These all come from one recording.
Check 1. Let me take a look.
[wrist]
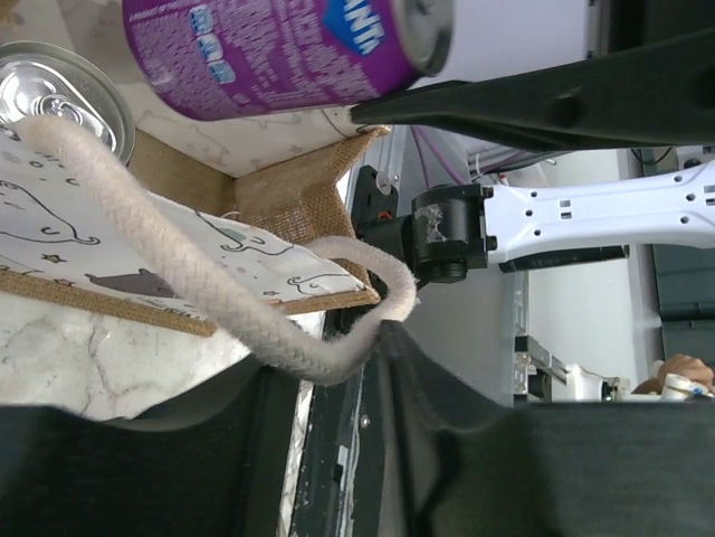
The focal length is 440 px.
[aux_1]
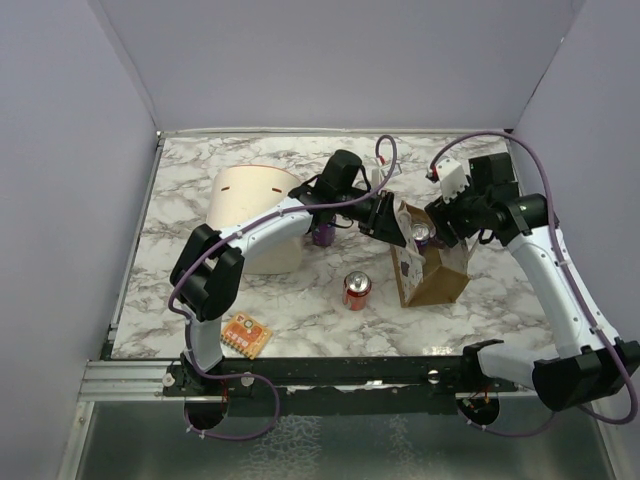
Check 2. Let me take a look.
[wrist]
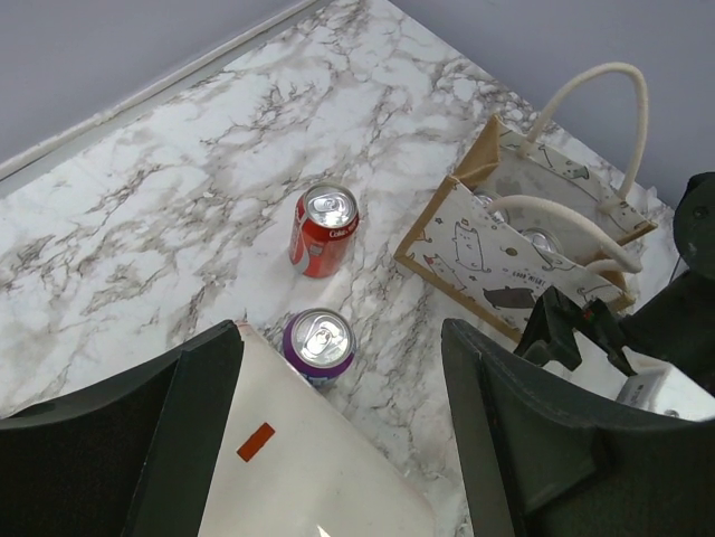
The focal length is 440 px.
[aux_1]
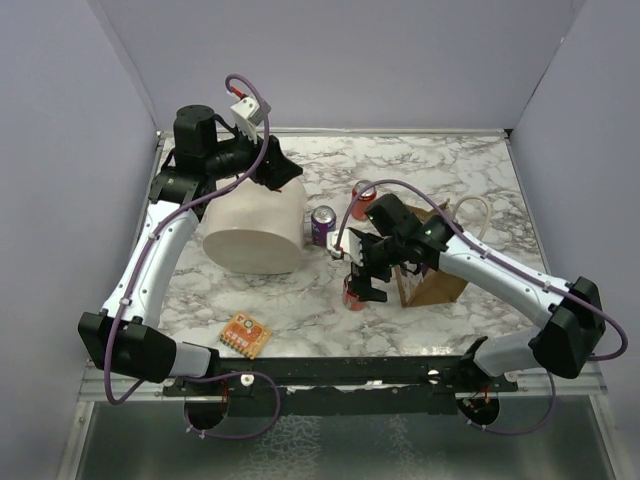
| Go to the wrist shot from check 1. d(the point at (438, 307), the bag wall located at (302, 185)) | 39.9 cm |
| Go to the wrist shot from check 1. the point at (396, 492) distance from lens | 6.2 cm |
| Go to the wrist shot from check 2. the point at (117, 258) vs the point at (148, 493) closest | the point at (148, 493) |
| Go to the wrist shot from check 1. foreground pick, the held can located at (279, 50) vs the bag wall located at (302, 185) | the held can |
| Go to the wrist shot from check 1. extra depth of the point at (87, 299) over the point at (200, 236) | 7.8 cm |
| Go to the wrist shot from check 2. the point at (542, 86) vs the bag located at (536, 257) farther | the point at (542, 86) |
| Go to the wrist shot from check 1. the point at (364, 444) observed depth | 45.4 cm |
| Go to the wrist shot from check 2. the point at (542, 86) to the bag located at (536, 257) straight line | 46.8 cm |
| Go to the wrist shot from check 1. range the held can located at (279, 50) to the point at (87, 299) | 20.7 cm |
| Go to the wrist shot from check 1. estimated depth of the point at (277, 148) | 30.4 cm |
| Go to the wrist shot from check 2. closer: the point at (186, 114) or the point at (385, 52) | the point at (186, 114) |
